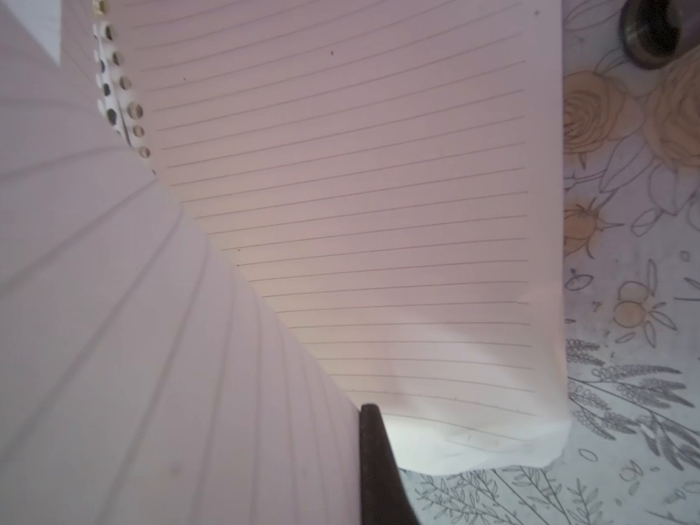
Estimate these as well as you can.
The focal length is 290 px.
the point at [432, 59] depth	11.1 cm
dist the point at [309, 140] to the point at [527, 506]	18.7 cm
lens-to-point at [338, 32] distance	11.8 cm
